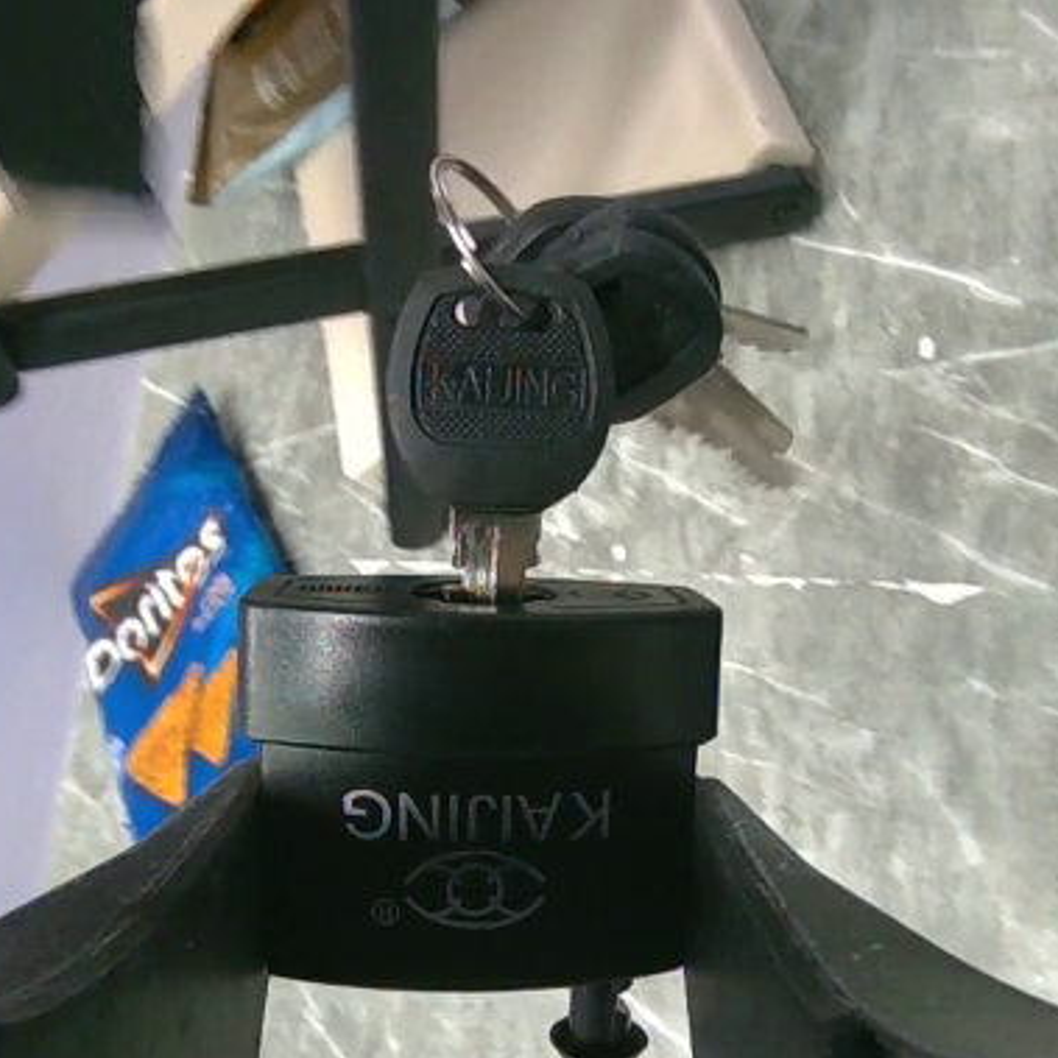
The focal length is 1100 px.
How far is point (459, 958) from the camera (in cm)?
12.9
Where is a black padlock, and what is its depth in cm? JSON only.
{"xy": [475, 802], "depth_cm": 12.6}
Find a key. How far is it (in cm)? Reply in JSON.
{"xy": [501, 367], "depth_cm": 12.7}
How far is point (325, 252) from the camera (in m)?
0.381
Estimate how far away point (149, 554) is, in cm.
65.3
